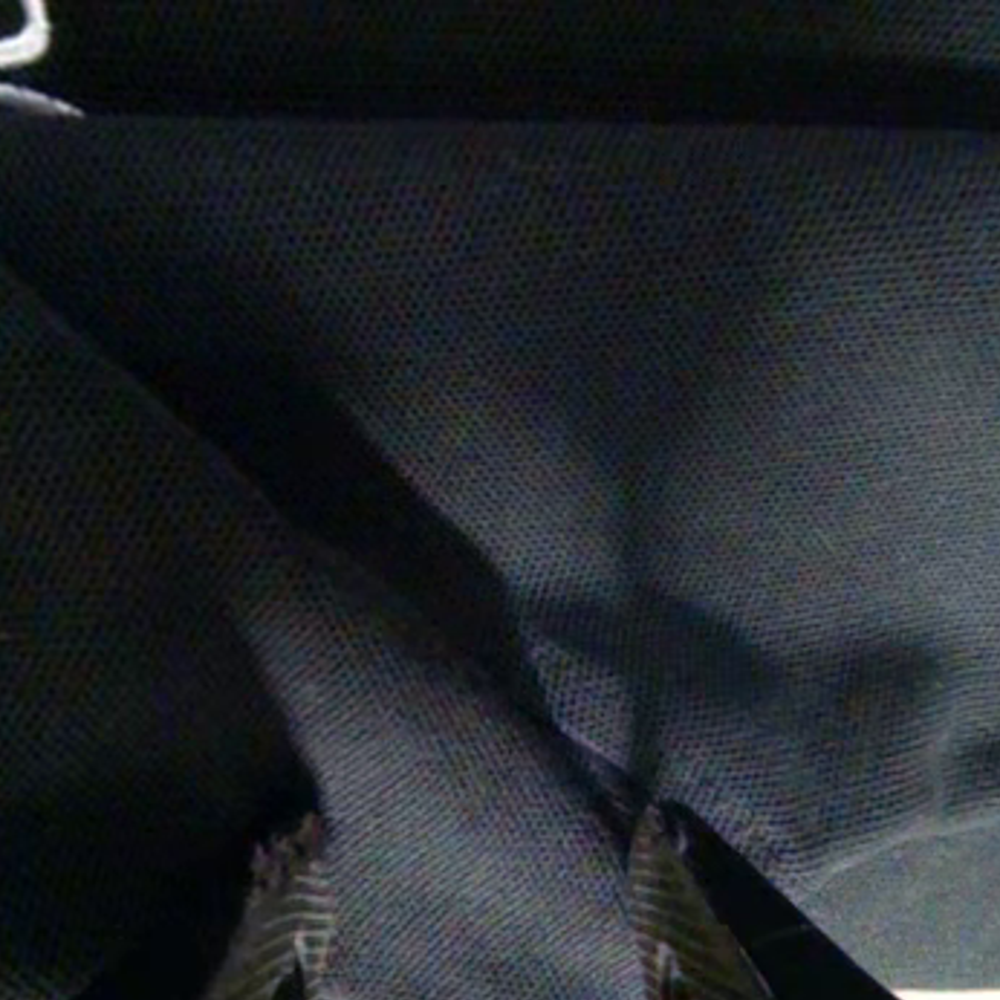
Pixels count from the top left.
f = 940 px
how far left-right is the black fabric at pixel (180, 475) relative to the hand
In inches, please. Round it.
Left: 1 inch.
